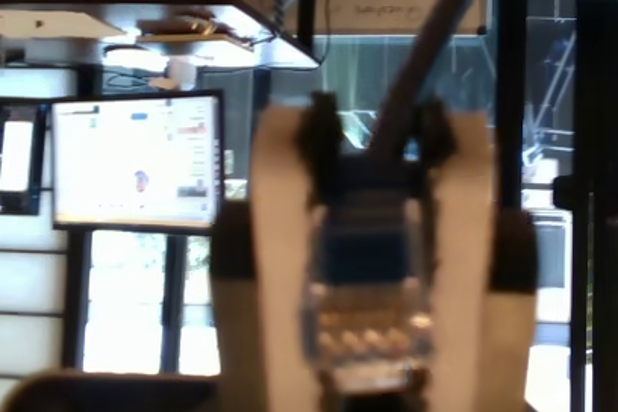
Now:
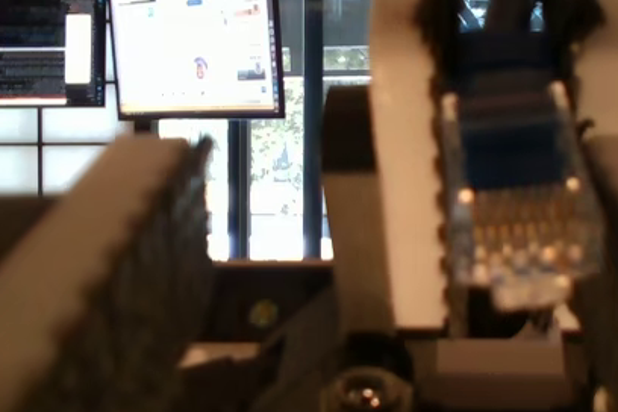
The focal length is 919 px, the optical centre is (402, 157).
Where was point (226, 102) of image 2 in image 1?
[165, 217]
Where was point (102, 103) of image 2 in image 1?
[36, 212]
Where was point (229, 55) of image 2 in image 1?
[171, 170]
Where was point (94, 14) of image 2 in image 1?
[35, 122]
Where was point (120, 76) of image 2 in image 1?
[57, 184]
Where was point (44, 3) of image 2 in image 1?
out of view
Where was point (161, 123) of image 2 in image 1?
[95, 234]
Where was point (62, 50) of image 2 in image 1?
out of view
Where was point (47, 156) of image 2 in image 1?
out of view
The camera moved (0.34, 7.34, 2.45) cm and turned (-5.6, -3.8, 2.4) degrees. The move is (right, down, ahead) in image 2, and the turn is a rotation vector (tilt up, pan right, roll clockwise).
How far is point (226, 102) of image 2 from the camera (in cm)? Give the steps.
In image 1: (165, 217)
Lens distortion: small
Without the rotation = (165, 217) rotated by (5.6, 3.8, -2.4) degrees = (230, 135)
Shift in y = 135 - 102 = 33 px
Pixels from centre = 135 - 157 = -22 px
Depth = (focal length * move down - pixels from centre * move ahead) / shift = (919 * 7.34 - (-22) * 2.45) / 33 = (6745.46 - (-53.9)) / 33 = 6799.36 / 33 = 206.0 cm
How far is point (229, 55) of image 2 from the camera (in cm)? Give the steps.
In image 1: (171, 170)
Lens distortion: small
Without the rotation = (171, 170) rotated by (5.6, 3.8, -2.4) degrees = (233, 89)
Shift in y = 89 - 55 = 34 px
Pixels from centre = 89 - 157 = -68 px
Depth = (focal length * move down - pixels from centre * move ahead) / shift = (919 * 7.34 - (-68) * 2.45) / 34 = (6745.46 - (-166.6)) / 34 = 6912.06 / 34 = 203.3 cm
